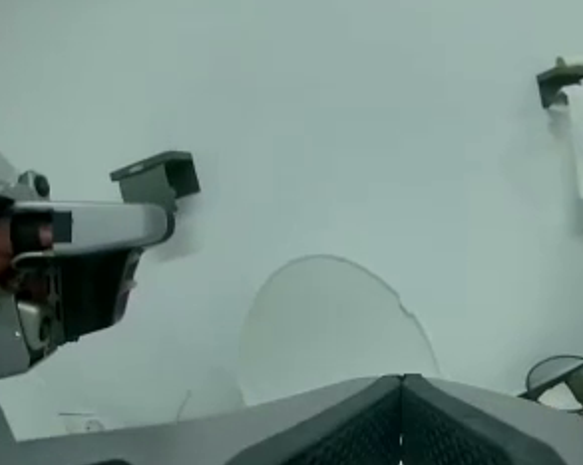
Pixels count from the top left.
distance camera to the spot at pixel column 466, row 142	661 mm
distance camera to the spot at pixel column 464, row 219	692 mm
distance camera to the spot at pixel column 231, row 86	740 mm
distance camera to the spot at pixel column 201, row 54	738 mm
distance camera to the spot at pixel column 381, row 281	483 mm
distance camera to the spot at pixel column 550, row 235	650 mm
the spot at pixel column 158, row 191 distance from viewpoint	699 mm
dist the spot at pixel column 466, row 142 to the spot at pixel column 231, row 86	614 mm
